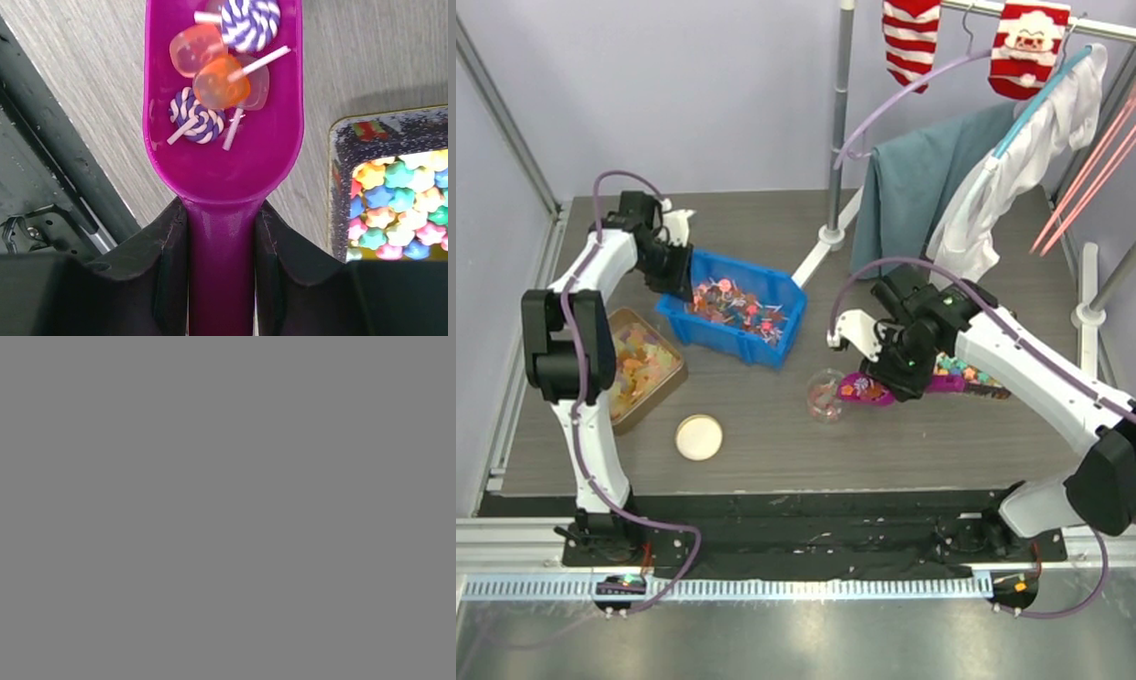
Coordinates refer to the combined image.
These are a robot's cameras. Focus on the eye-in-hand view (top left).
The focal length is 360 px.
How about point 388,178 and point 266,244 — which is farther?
point 388,178

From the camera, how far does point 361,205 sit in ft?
0.977

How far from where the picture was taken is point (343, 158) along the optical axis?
242 mm

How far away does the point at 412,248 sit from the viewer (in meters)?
0.323

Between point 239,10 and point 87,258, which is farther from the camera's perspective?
point 87,258

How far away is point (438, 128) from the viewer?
236 millimetres

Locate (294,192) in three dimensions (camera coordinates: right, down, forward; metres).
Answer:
(0.061, 0.020, 0.310)

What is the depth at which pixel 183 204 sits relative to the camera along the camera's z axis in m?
0.123

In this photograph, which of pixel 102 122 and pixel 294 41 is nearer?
pixel 294 41

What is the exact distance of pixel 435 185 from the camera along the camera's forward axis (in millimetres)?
288

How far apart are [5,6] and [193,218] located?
0.679 feet

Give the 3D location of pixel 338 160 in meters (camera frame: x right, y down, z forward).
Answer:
(0.082, -0.005, 0.255)

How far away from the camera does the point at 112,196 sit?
336 mm

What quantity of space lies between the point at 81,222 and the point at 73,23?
181 millimetres

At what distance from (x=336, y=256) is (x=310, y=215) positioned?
4.4 centimetres

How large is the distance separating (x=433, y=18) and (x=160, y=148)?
0.207m

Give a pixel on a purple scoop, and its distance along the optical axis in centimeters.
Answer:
[225, 160], 13.4 centimeters

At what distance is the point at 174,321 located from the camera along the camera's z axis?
8.7 centimetres
